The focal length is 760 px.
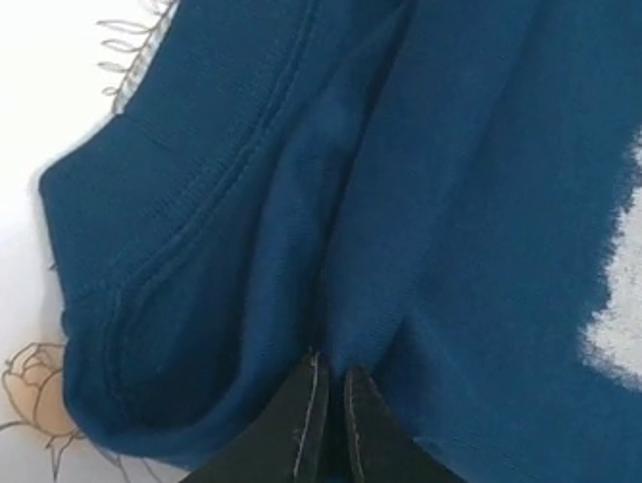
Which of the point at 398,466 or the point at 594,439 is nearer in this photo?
the point at 398,466

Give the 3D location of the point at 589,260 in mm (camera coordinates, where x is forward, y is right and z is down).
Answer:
(152, 55, 4)

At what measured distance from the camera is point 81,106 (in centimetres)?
14.8

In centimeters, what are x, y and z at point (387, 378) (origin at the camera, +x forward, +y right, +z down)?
(14.7, 1.3, 2.7)

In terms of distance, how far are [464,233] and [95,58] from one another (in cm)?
7.9

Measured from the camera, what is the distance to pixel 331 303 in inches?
5.67

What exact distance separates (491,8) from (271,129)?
48mm

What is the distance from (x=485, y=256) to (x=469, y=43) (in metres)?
0.041

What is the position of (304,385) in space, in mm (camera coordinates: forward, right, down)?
(126, -3, 24)

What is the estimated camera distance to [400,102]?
0.147m

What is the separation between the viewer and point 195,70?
15.0 centimetres

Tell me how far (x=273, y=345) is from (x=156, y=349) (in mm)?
23

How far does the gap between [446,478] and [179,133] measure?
89mm

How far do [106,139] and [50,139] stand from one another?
10 mm

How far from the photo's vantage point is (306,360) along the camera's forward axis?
0.142 metres

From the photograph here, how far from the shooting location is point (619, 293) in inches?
5.99

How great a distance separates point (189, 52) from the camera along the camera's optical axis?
150 millimetres

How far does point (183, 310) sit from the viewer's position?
14.8cm

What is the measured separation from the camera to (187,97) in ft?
0.491

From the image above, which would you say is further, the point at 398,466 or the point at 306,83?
the point at 306,83
